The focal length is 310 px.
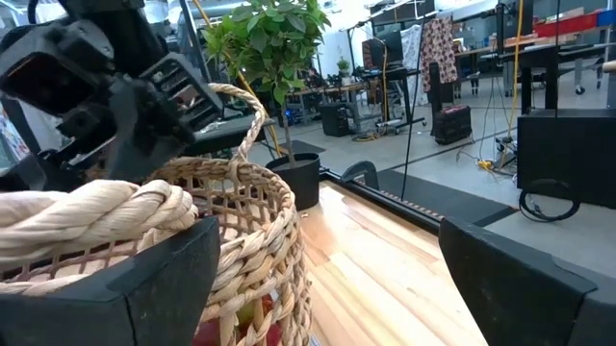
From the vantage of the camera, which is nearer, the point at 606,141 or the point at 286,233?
the point at 286,233

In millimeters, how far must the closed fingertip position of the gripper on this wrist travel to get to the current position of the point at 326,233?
434

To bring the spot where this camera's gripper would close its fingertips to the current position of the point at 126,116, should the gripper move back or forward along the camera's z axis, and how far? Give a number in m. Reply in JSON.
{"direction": "forward", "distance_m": 0.109}

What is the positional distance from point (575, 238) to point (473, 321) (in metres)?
2.158

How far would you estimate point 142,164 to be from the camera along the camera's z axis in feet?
0.710

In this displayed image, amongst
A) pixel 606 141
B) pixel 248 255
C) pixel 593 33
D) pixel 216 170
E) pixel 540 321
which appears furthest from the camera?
pixel 593 33

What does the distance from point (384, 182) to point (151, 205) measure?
3.405 meters

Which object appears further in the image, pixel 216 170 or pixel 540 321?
pixel 216 170

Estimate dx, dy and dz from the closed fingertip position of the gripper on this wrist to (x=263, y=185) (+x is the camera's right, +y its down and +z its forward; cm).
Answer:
(-5.0, -0.9, 18.1)

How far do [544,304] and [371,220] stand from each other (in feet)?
1.596

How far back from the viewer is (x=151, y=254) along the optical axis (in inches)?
2.98

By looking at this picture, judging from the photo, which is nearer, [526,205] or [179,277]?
[179,277]

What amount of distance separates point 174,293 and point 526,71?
367.2cm

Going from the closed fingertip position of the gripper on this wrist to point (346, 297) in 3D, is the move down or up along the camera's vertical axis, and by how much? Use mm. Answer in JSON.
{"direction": "down", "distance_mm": 125}

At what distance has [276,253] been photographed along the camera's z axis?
0.601ft

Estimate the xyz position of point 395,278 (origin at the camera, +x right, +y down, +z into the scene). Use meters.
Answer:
(0.110, 0.127, 0.383)

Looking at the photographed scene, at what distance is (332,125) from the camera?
5.927 metres

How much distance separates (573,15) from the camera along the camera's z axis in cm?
308.1

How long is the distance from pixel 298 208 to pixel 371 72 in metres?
5.029

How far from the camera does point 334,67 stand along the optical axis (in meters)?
5.485

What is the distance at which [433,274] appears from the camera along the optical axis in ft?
1.232

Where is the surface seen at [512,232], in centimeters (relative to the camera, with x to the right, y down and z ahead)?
(137.1, 37.8, 205.9)

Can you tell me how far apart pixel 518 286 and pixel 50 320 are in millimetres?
91

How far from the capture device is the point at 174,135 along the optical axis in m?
0.248

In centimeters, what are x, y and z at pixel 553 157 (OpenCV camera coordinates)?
(183.5, -13.4, 229.1)

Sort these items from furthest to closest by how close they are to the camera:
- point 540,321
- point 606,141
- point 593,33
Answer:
point 593,33, point 606,141, point 540,321

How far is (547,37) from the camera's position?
299.7 centimetres
